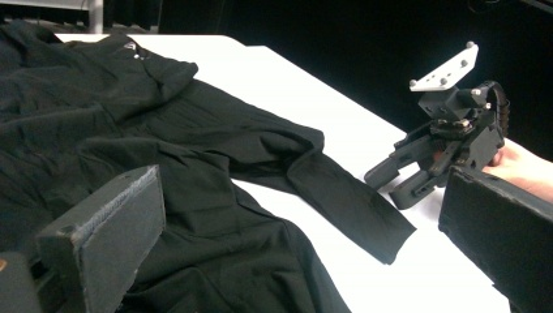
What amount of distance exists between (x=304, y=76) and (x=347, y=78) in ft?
2.002

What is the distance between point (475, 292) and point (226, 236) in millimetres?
235

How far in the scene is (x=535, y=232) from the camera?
0.197 ft

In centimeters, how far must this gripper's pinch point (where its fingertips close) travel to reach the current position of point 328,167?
21.4

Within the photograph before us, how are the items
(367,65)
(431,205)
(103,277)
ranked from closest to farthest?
(103,277) < (431,205) < (367,65)

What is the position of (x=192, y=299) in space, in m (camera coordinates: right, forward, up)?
(-0.047, 0.159, -0.081)

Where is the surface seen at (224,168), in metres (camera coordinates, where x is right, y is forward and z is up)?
(-0.045, 0.253, -0.012)

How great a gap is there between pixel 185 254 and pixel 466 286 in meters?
0.252

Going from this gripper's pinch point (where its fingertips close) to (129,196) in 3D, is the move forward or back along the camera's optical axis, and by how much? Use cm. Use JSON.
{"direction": "back", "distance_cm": 4.3}

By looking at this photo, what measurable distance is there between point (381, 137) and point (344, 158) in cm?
12.7

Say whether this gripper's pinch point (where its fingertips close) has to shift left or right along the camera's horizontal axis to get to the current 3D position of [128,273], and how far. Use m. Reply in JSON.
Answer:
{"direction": "left", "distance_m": 0.046}

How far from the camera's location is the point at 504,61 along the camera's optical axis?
74.8 cm

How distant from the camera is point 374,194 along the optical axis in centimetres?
31.3

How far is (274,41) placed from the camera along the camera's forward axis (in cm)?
131.3

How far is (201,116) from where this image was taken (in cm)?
30.3

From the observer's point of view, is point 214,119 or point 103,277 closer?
point 103,277

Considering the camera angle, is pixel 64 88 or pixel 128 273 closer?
pixel 128 273

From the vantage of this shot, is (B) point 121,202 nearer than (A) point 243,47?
Yes

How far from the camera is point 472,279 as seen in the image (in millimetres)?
268

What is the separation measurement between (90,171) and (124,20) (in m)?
2.174

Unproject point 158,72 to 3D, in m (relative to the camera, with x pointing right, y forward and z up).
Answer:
(-0.137, 0.331, 0.099)

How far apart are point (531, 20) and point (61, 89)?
0.974 meters

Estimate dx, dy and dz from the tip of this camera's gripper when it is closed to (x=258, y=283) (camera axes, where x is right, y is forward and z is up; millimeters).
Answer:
(-21, 69, -76)

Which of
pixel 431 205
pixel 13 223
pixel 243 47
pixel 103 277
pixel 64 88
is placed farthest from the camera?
pixel 243 47

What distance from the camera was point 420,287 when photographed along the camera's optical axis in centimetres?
23.6

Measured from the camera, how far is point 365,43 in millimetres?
1007

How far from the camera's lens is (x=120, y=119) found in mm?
255
